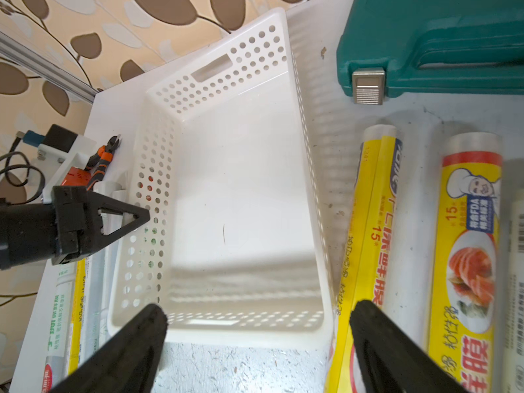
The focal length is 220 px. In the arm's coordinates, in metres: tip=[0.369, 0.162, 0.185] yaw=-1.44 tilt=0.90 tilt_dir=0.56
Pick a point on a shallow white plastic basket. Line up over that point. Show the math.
Shallow white plastic basket: at (226, 257)
Where the gripper would land: (325, 292)
Error right in the image: about -0.128 m
Error up in the image: about 0.035 m
Image right, in the arm's axes = (cos(yaw), sin(yaw)) = (cos(-1.44), sin(-1.44)) = (0.130, -0.991)
Image up, in the arm's axes = (-sin(yaw), cos(yaw)) = (0.991, 0.130)
Move = error right * image right + error up * image up = -0.128 * (0.130, -0.991) + 0.035 * (0.991, 0.130) = (0.018, 0.131) m
Target = tip + move = (0.369, 0.162) + (0.018, 0.131) = (0.387, 0.293) m
Length of the move = sqrt(0.018^2 + 0.131^2) = 0.132 m
Lined up already (within 0.02 m)? 0.132 >= 0.02, so no
